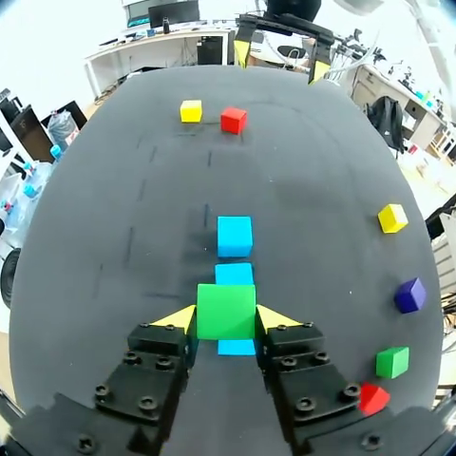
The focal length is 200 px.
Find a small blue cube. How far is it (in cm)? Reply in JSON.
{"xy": [234, 230], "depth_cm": 17.9}
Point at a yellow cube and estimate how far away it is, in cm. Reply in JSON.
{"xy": [392, 218], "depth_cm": 19.4}
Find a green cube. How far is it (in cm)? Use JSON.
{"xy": [226, 306], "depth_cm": 9.9}
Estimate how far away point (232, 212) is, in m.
0.222
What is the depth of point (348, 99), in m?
0.401
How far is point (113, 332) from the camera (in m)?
0.160
